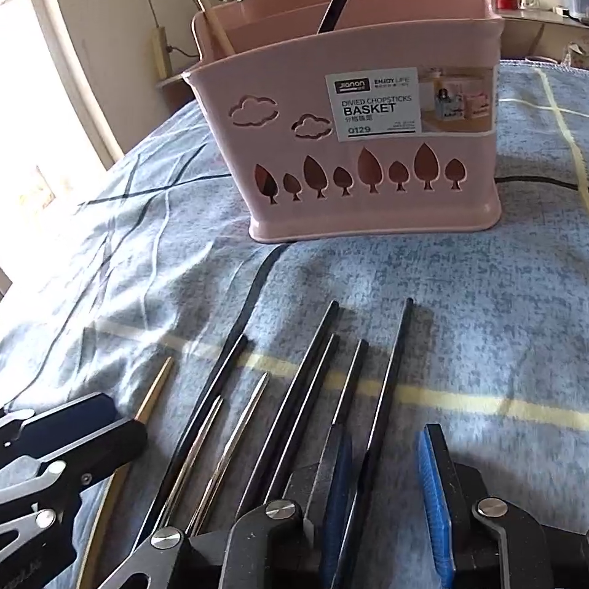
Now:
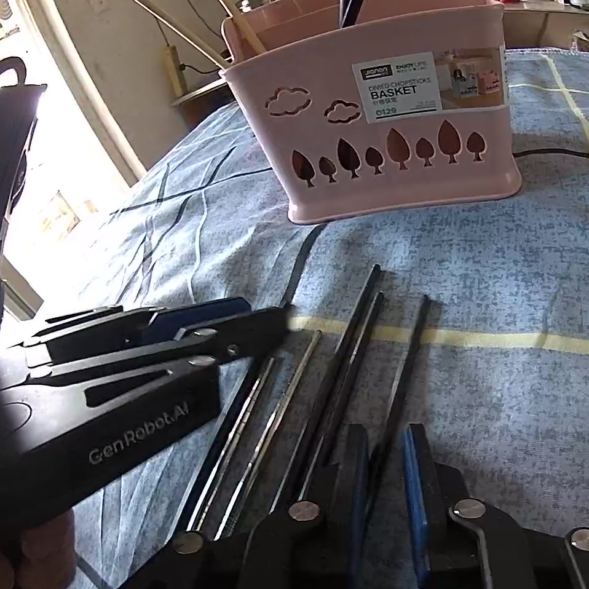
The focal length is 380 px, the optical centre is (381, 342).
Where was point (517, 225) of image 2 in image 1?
[491, 266]
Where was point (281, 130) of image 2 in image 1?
[244, 142]
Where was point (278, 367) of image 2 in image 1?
[227, 408]
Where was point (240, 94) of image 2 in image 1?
[203, 99]
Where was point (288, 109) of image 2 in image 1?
[252, 119]
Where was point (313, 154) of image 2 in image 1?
[278, 170]
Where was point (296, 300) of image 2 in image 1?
[247, 332]
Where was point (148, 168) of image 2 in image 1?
[124, 154]
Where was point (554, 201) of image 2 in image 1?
[534, 240]
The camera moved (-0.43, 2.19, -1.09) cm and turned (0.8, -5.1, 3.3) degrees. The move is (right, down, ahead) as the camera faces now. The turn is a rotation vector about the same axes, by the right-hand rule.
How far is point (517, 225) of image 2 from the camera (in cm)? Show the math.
Match in image 1: (491, 266)
Lens distortion: too large to triangulate
Depth by eye ≈ 17.5 cm
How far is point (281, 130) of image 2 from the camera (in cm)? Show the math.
Match in image 1: (244, 142)
Lens distortion: too large to triangulate
Depth by eye ≈ 17.8 cm
